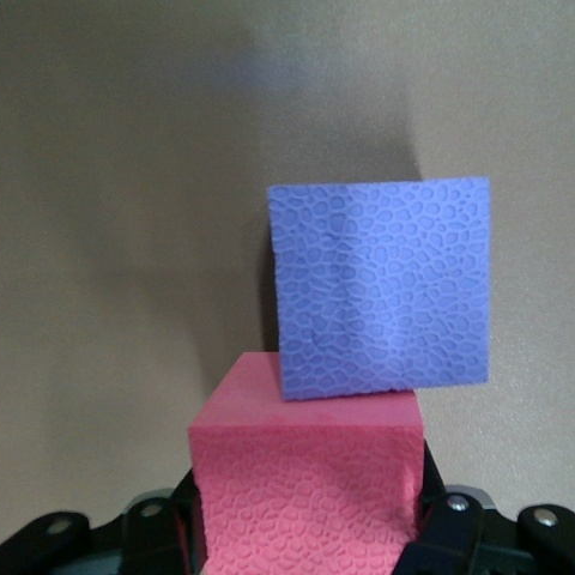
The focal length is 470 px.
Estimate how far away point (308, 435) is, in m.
0.114
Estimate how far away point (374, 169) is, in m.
0.186
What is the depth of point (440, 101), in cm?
18.1
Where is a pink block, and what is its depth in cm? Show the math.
Pixel: (310, 484)
Endpoints: (193, 463), (422, 463)
Size in the image = 422 - 193 = 229 px
True size ≈ 5.8 cm
Depth = focal length * true size / size in the image = 470 * 5.8 / 229 = 11.9 cm
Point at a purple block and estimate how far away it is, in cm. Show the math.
Pixel: (382, 264)
Endpoints: (277, 293), (488, 278)
Size in the image = sqrt((488 - 277)^2 + (293 - 278)^2) = 212 px
True size ≈ 5.8 cm
Depth = focal length * true size / size in the image = 470 * 5.8 / 212 = 12.9 cm
